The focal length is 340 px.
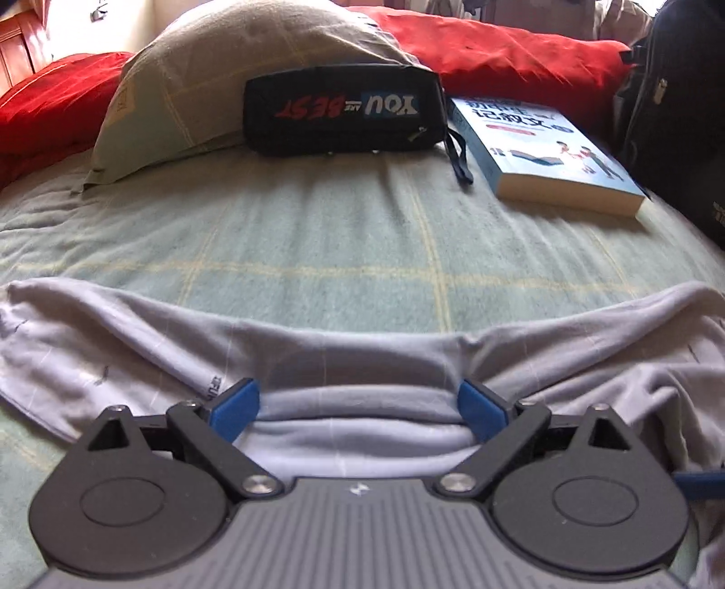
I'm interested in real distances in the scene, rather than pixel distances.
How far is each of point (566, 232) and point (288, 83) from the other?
29.3 cm

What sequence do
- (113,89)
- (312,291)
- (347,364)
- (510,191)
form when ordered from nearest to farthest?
(347,364), (312,291), (510,191), (113,89)

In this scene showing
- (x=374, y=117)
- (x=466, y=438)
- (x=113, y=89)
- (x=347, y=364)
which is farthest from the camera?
(x=113, y=89)

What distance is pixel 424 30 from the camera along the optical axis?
486mm

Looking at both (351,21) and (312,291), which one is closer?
(312,291)

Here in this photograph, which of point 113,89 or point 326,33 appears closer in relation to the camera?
point 326,33

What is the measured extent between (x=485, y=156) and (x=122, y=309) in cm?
32.6

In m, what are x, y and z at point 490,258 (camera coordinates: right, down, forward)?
(0.088, -0.032, 0.212)

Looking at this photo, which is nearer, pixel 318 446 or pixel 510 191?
pixel 318 446

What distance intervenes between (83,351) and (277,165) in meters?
0.23

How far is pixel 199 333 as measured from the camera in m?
0.16

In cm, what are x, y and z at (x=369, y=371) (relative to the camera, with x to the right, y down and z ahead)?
(0.5, 2.9, 14.9)

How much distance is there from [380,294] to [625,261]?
214 millimetres

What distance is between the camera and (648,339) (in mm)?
153

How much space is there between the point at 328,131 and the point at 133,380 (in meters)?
0.27

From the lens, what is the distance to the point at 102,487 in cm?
4.9

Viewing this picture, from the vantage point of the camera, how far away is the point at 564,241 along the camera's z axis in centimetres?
22.8

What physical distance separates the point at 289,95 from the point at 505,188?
0.22m

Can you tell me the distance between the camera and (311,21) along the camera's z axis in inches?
11.62

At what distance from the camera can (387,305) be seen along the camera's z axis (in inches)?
7.23

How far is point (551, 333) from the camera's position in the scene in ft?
0.52

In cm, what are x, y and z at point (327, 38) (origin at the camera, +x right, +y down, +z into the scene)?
(-3.5, -29.7, 28.8)

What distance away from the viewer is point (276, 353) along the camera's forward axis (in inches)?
6.09
